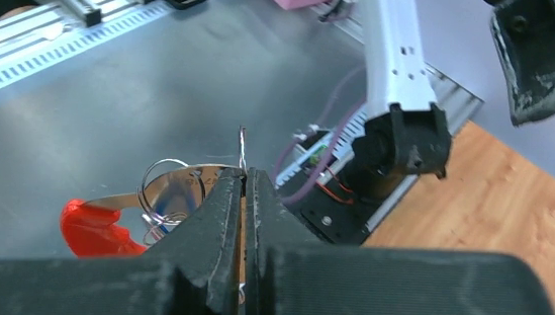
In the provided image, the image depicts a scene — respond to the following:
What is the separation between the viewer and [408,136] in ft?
1.503

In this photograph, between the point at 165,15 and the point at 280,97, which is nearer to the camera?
the point at 280,97

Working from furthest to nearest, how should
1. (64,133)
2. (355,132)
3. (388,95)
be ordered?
(355,132)
(64,133)
(388,95)

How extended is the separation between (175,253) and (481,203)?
61.6cm

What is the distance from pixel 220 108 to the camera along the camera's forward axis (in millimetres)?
608

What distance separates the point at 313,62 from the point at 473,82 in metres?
0.272

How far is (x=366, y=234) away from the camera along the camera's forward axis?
54.5 cm

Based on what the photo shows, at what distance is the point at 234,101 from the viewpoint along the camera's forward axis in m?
0.621

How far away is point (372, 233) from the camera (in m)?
0.551

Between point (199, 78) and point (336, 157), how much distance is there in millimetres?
229

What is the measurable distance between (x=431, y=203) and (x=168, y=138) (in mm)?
359

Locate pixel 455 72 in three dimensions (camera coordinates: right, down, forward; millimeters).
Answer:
(303, -146, 757)

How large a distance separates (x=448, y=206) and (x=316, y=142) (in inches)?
7.62

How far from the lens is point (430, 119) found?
471 millimetres

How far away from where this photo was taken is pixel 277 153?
0.583m

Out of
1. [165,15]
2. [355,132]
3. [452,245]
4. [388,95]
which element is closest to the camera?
[388,95]

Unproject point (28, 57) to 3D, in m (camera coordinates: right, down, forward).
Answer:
(-0.354, -0.142, 0.582)

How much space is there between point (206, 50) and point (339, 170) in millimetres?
282

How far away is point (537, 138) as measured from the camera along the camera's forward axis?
0.719 m

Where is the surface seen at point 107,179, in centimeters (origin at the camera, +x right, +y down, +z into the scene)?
(-20.1, 2.6, 50.1)

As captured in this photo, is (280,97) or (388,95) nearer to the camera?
(388,95)

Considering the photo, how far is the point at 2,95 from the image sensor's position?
0.535 meters
